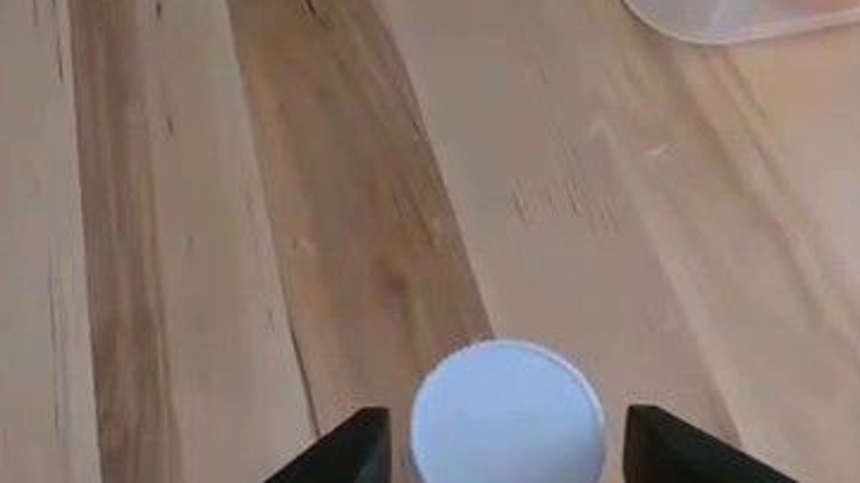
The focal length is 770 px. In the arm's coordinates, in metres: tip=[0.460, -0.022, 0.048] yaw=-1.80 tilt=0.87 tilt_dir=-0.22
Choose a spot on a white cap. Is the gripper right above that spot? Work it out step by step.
White cap: pixel (505, 443)
Going straight down, the gripper lands at: (525, 434)
Error right in the picture ≈ -0.003 m
Error up in the picture ≈ -0.004 m
Picture right, in the arm's axes = (cos(yaw), sin(yaw)) = (cos(-1.80), sin(-1.80)) = (-0.227, -0.974)
Picture up, in the arm's axes = (-sin(yaw), cos(yaw)) = (0.974, -0.227)
Move = error right × picture right + error up × picture up = -0.003 × (-0.227, -0.974) + (-0.004) × (0.974, -0.227) = (-0.003, 0.004) m
Goal = tip + move = (0.460, -0.022) + (-0.003, 0.004) = (0.457, -0.018) m
Length of the move = √((-0.003)² + 0.004²) = 0.005 m
Lined up (within 0.02 m)? 0.005 < 0.02, so yes
